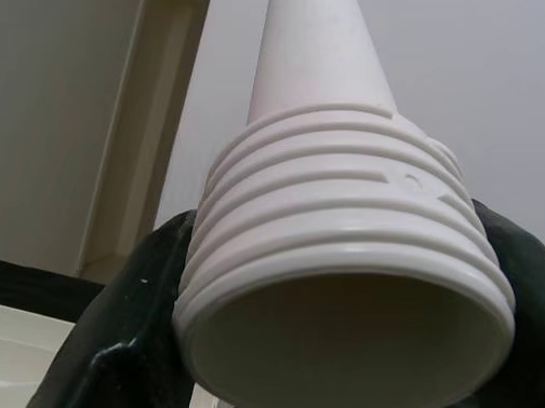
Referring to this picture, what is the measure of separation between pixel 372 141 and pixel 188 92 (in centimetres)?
52.9

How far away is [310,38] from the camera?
0.298 feet

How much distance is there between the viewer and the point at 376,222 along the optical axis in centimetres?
5.4

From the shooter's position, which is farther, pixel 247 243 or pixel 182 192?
pixel 182 192

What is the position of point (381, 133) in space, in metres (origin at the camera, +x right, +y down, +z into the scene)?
(0.016, -0.011, 0.065)

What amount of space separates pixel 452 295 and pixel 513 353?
0.036 ft

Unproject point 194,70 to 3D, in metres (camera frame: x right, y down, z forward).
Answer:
(-0.101, -0.172, 0.557)

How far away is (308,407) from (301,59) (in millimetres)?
63

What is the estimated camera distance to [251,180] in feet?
0.207

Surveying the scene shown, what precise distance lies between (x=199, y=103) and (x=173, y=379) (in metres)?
0.524

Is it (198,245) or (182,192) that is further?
(182,192)

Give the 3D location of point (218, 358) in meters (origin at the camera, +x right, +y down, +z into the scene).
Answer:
(-0.008, 0.024, 0.070)

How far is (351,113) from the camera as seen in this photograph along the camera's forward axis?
0.065m

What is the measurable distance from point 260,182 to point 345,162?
0.012m

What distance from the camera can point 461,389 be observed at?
67mm

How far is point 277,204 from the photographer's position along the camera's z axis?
5.8 centimetres

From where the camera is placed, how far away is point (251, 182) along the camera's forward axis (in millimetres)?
63

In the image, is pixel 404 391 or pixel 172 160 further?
pixel 172 160

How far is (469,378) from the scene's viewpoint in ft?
0.216

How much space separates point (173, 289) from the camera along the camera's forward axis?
66 millimetres
